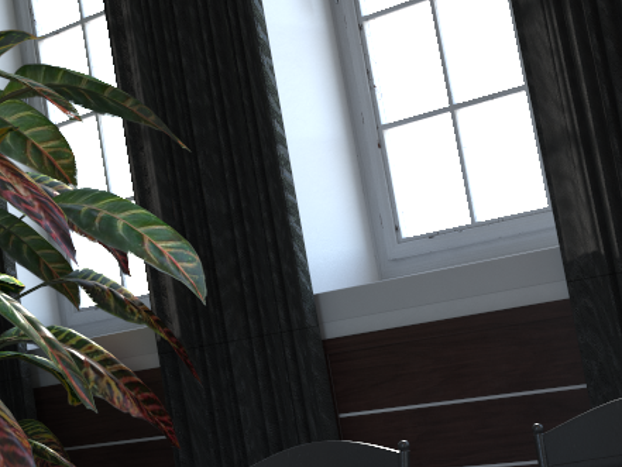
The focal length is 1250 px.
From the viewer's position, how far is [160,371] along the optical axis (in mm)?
4029

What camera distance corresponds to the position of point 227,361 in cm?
371

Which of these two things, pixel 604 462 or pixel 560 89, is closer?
pixel 604 462

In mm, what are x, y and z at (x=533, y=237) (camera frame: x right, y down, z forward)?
(630, 14, 3508)

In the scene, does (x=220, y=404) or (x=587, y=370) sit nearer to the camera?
(x=587, y=370)

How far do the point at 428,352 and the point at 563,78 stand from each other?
2.79ft

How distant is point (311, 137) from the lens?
12.3 feet

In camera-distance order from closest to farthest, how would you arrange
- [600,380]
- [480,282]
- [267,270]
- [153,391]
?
[600,380], [480,282], [267,270], [153,391]

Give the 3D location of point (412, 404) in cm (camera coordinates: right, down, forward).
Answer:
(28, 46, 341)

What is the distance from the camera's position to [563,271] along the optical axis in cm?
307

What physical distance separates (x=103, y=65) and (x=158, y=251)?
1.55 metres

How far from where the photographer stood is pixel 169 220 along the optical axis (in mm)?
3860

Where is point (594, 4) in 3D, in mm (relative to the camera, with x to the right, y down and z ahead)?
(671, -541, 2892)

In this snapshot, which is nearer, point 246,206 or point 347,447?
point 347,447

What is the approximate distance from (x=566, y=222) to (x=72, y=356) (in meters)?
1.45

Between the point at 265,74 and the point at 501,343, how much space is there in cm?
103

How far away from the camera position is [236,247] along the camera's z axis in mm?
3695

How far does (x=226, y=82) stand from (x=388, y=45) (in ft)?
1.72

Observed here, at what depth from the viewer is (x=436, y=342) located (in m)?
3.34

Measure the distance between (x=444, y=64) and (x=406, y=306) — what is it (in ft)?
2.49

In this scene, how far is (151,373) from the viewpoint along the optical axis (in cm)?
406

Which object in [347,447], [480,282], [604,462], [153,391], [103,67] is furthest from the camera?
[103,67]

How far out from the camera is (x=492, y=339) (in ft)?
10.6
